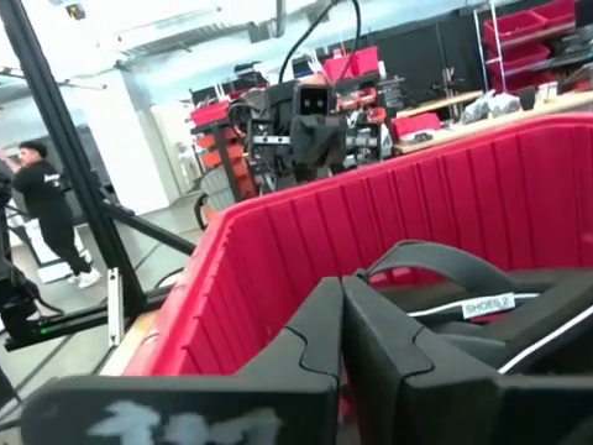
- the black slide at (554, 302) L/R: right
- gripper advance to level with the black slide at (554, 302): 14 centimetres
